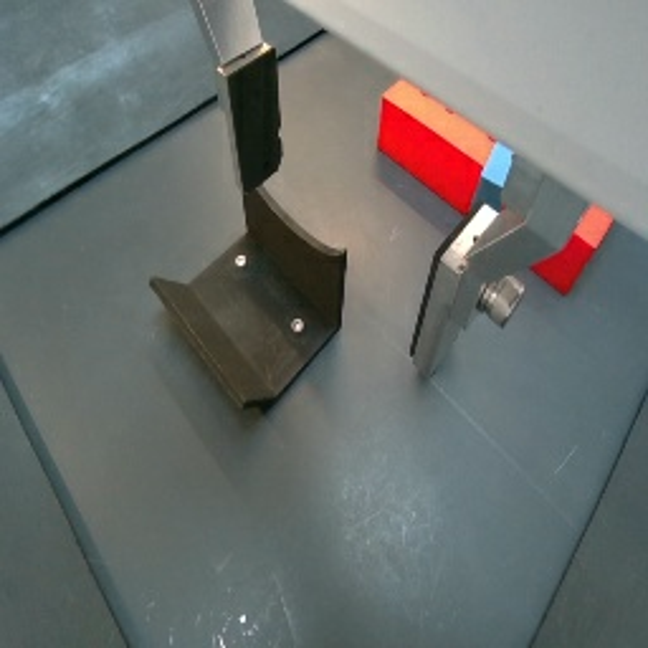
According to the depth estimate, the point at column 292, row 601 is 25.5 cm from the camera.
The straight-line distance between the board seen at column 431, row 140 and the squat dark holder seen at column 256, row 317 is 22.1 cm.
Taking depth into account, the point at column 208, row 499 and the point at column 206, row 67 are 38.8 cm apart.
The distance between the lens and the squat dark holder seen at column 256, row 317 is 34.1 cm.
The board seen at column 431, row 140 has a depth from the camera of 39.5 cm.
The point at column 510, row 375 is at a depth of 32.8 cm.
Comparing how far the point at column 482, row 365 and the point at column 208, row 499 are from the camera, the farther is the point at column 482, row 365.
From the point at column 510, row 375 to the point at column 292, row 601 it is 21.8 cm.
